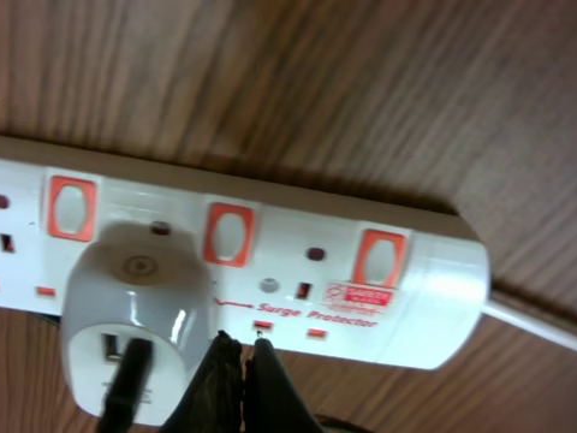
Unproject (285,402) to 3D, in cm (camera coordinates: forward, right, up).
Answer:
(6.3, -0.1, -3.0)

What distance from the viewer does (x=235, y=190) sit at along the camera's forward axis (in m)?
0.134

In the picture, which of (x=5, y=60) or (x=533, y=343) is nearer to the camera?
(x=5, y=60)

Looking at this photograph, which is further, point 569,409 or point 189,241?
point 569,409

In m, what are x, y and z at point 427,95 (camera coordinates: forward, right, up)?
(0.134, 0.046, 0.040)

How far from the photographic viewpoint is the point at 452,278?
14.5 centimetres

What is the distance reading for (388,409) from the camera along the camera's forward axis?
0.760 ft

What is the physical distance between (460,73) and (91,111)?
0.124 m

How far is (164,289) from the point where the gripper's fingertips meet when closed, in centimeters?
3.2

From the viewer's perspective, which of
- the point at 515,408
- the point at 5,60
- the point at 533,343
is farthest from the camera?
the point at 515,408

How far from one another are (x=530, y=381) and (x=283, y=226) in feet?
0.587

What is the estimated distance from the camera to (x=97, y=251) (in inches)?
4.42

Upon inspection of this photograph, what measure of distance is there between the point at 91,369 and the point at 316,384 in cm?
13.4

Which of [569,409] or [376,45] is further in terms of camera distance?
[569,409]

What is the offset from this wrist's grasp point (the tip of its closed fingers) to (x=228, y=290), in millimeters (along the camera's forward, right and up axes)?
(48, -13, 7)

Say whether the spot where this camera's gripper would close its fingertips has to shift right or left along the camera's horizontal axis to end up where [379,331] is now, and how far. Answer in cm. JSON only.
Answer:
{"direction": "right", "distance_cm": 4.5}

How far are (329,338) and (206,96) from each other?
10.4cm

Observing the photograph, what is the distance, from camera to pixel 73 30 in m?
0.115

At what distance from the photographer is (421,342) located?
0.161 meters

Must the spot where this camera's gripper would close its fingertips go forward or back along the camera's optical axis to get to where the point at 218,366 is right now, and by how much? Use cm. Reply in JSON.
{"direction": "back", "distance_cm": 2.0}

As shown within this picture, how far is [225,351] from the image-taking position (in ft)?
0.268

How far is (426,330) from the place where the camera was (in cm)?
15.7

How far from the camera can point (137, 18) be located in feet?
0.377

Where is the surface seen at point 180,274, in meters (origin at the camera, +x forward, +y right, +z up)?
(0.112, -0.032, -0.017)

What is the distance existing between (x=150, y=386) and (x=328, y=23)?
12.5 cm

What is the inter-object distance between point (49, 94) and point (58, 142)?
0.057 feet

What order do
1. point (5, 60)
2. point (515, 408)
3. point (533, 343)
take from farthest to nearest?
1. point (515, 408)
2. point (533, 343)
3. point (5, 60)
